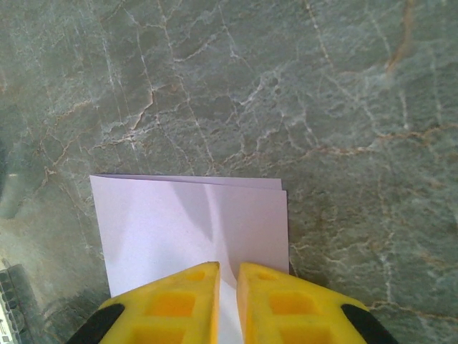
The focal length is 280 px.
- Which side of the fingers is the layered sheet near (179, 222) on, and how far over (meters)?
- Left by 0.020 meters.
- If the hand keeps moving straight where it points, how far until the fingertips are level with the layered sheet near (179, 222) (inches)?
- 0.7 inches.
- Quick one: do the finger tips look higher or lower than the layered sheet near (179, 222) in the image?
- Lower.
